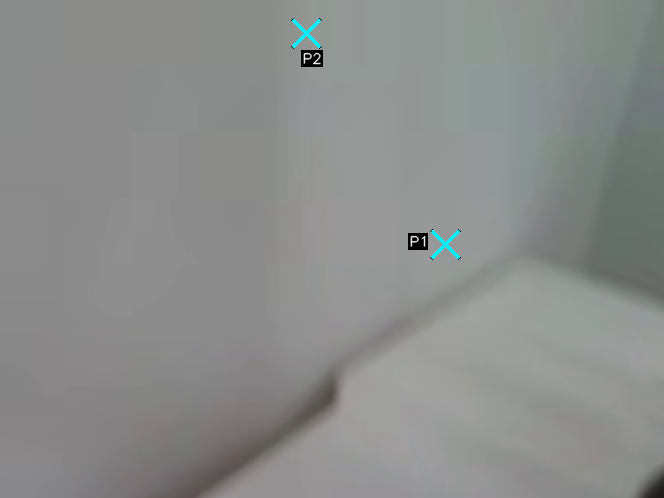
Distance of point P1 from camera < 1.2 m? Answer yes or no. yes
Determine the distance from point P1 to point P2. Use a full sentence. The distance from point P1 to point P2 is 0.276 m.
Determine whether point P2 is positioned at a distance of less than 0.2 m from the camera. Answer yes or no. no
